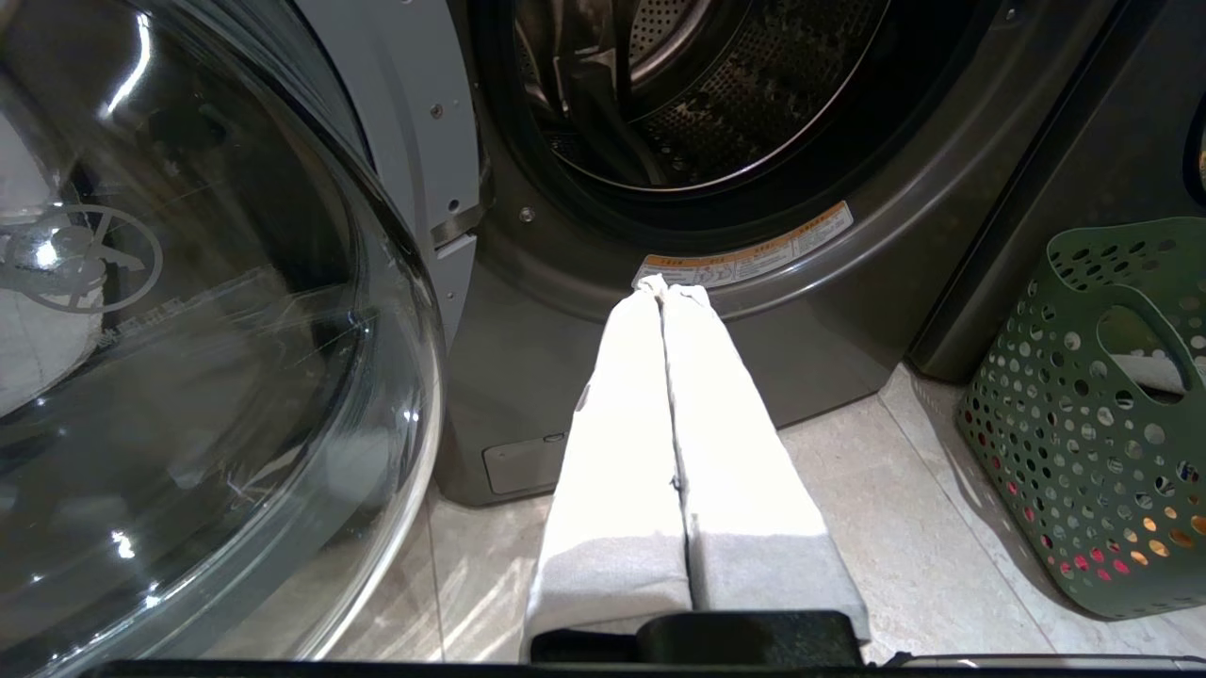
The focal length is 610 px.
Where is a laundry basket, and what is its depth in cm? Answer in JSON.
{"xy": [1082, 412], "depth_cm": 67.0}
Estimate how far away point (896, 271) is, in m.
0.664
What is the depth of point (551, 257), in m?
0.516
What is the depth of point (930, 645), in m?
0.696
